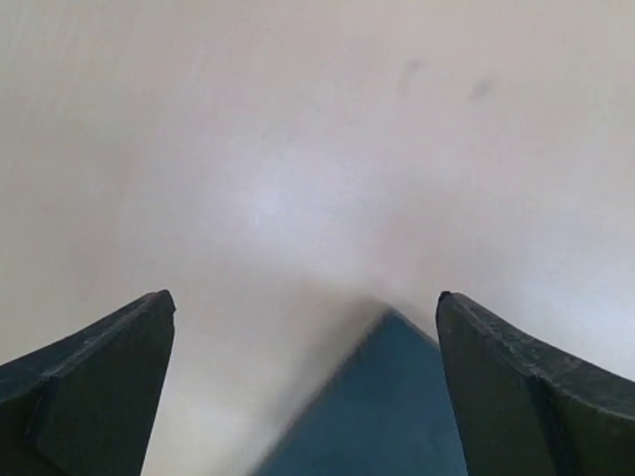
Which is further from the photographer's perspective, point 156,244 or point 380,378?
point 156,244

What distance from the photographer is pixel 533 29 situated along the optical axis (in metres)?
0.25

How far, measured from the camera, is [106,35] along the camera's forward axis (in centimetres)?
27.1

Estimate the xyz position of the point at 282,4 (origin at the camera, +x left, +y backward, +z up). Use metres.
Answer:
(0.017, -0.261, 0.112)

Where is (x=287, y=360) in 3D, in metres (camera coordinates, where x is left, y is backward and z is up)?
(0.014, -0.261, -0.059)

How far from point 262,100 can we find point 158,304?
15.1 cm

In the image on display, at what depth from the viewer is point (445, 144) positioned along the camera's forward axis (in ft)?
0.83

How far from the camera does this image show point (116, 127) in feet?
0.89

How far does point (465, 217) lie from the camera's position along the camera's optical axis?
251 mm

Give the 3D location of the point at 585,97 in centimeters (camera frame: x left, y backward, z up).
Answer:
(-12.3, -24.4, 6.4)

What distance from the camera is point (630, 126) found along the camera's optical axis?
0.793 feet

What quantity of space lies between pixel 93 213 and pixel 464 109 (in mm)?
189

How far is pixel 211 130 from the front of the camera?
0.27m

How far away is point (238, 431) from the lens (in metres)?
0.26

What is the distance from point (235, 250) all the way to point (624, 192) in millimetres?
183

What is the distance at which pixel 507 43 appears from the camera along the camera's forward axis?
9.77 inches

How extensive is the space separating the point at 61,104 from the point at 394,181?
172mm

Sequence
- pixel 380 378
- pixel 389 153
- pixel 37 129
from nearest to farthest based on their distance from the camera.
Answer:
1. pixel 380 378
2. pixel 389 153
3. pixel 37 129

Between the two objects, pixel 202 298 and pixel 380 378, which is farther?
pixel 202 298

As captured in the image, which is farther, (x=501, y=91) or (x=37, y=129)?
(x=37, y=129)

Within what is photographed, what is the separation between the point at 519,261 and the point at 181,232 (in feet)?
0.53

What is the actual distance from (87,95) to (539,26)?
0.724 ft

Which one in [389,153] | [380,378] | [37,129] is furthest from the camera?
[37,129]
